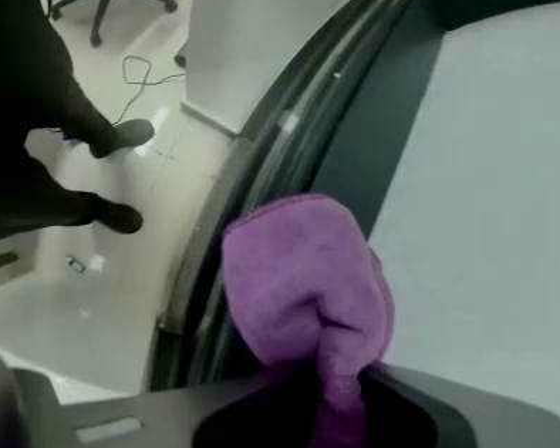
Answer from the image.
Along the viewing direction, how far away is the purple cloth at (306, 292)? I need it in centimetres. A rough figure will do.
Approximately 9 centimetres
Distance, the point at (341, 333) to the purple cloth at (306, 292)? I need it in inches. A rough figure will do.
Approximately 1 inch
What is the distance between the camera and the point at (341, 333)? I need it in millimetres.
Approximately 81 millimetres
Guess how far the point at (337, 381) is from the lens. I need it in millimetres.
Approximately 73 millimetres
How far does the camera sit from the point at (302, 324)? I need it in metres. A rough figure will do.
Approximately 0.09 metres
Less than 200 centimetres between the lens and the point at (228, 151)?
Yes
